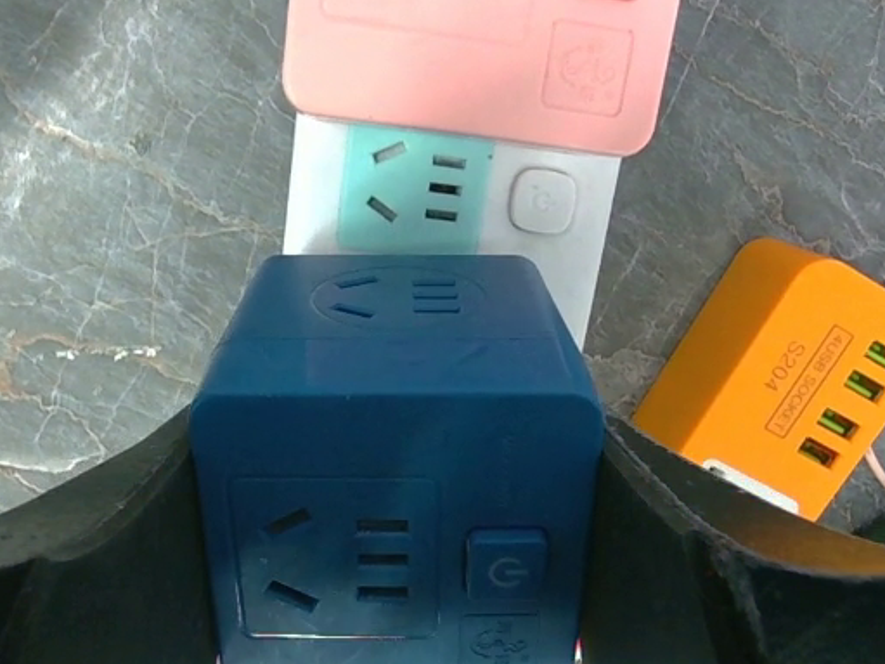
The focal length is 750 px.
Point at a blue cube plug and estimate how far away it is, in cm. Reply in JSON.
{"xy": [394, 420], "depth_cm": 10.5}
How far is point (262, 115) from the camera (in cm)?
19.7
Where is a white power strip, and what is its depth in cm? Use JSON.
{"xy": [551, 186], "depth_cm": 17.8}
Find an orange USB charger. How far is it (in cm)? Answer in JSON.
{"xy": [797, 364], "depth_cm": 19.8}
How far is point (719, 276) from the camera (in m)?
0.222
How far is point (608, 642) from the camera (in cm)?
10.9
